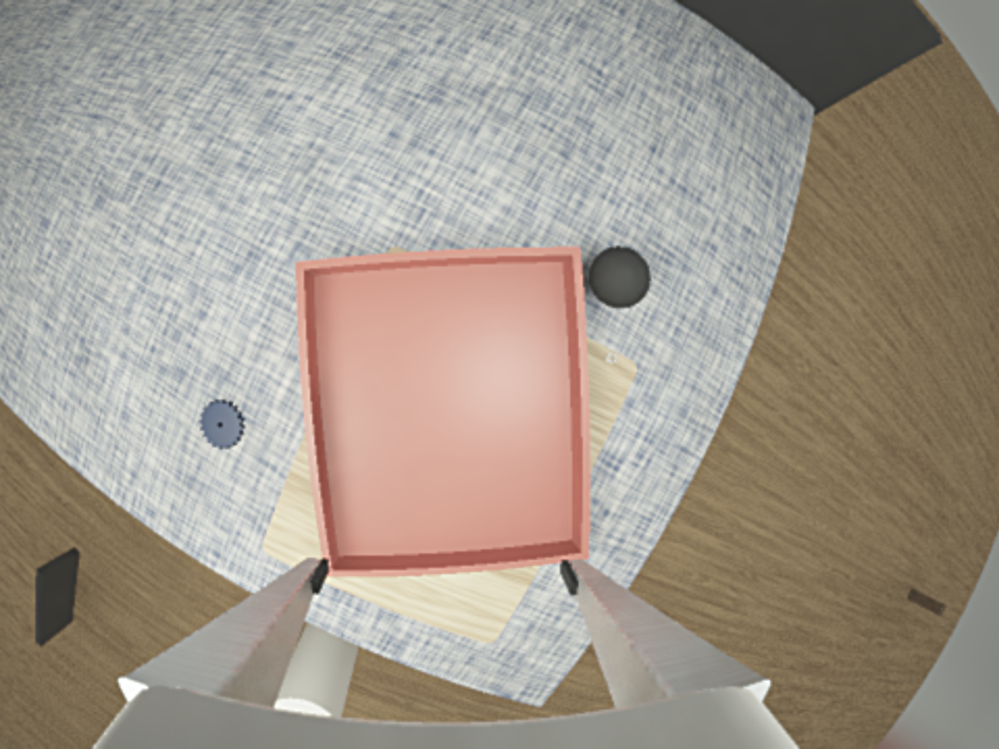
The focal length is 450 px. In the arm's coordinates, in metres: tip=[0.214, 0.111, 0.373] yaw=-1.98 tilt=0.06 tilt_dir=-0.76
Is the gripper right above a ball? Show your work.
Ball: at (619, 277)
Where the gripper would land: (438, 428)
Offset right in the image ≈ 0.154 m
Offset up in the image ≈ 0.139 m
Image right, in the arm's axes = (cos(yaw), sin(yaw)) = (cos(-1.98), sin(-1.98)) = (-0.398, -0.917)
Image up, in the arm's axes = (-sin(yaw), cos(yaw)) = (0.917, -0.398)
Move = offset right · image right + offset up · image up = 0.154 · (-0.398, -0.917) + 0.139 · (0.917, -0.398) = (0.066, -0.197) m
Target = tip + move = (0.214, 0.111) + (0.066, -0.197) = (0.280, -0.086) m
Length of the move = √(0.066² + (-0.197)²) = 0.208 m
Lined up (within 0.02 m)? 0.208 ≥ 0.02, so no
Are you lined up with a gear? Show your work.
Gear: at (223, 431)
Where the gripper would land: (438, 428)
Offset right in the image ≈ -0.214 m
Offset up in the image ≈ -0.008 m
Image right, in the arm's axes = (cos(yaw), sin(yaw)) = (cos(-1.98), sin(-1.98)) = (-0.398, -0.917)
Image up, in the arm's axes = (-sin(yaw), cos(yaw)) = (0.917, -0.398)
Move = offset right · image right + offset up · image up = -0.214 · (-0.398, -0.917) + (-0.008) · (0.917, -0.398) = (0.078, 0.199) m
Target = tip + move = (0.214, 0.111) + (0.078, 0.199) = (0.292, 0.310) m
Length of the move = √(0.078² + 0.199²) = 0.214 m
Lined up (within 0.02 m)? 0.214 ≥ 0.02, so no
